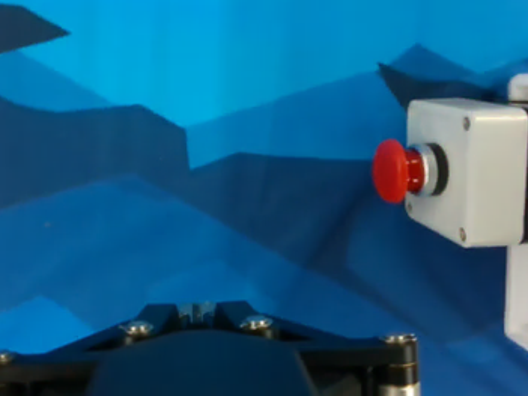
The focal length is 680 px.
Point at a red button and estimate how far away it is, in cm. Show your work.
Location: (397, 161)
Edges: (397, 142), (397, 202)
Apparent span = 202 - 142 = 60 px
Physical span ≈ 3.3 cm
Depth = focal length · physical span / apparent span = 680 · 3.3 / 60 = 37.4 cm
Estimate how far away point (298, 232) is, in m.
0.413
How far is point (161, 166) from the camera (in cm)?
39.8
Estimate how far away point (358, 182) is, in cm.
41.6
